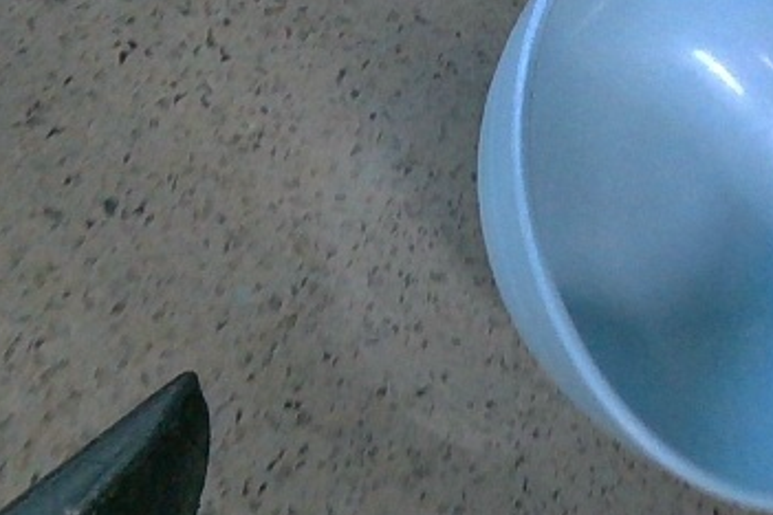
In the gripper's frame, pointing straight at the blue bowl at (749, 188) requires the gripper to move down.
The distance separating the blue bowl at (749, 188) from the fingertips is 14.6 centimetres.
